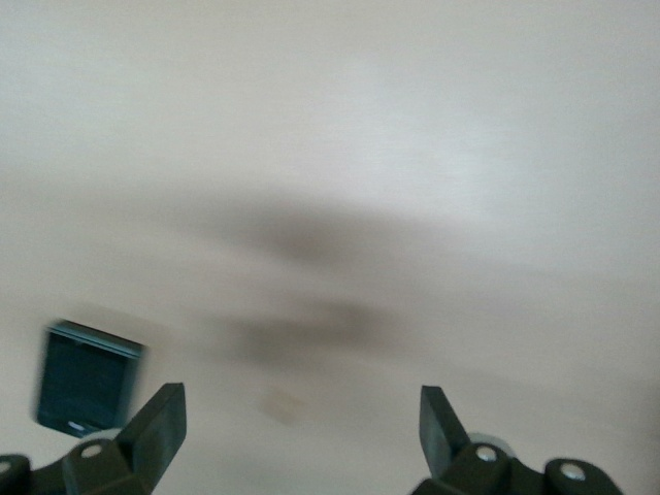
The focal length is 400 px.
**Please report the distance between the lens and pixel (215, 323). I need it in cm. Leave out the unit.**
30

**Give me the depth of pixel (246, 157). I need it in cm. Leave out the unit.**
28

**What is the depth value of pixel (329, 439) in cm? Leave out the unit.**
30

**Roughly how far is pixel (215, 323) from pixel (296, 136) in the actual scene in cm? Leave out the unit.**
15

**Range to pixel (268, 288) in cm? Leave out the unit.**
29

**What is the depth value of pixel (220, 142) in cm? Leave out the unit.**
28

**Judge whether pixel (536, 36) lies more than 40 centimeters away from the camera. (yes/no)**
No

